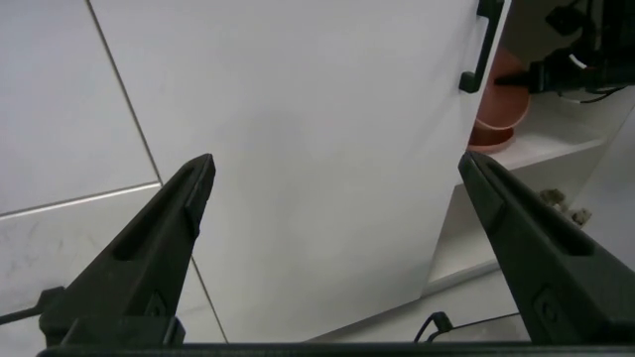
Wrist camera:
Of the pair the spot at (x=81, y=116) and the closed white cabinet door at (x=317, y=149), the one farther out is the closed white cabinet door at (x=317, y=149).
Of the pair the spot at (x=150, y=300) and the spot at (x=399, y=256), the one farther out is the spot at (x=399, y=256).
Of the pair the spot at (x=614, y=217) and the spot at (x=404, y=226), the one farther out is the spot at (x=614, y=217).
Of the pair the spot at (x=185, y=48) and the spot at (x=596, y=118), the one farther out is the spot at (x=596, y=118).
